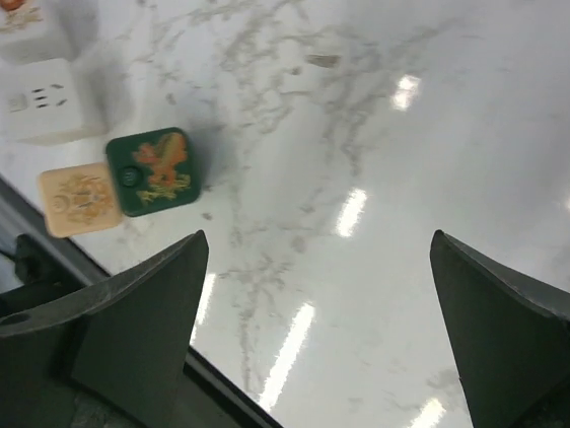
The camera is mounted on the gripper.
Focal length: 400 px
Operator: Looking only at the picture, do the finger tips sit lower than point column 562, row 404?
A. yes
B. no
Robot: B
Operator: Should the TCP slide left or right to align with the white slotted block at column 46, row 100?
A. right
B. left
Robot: B
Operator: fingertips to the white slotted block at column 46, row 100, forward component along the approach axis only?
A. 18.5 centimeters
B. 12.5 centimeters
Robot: A
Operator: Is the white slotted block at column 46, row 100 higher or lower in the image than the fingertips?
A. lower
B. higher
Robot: B
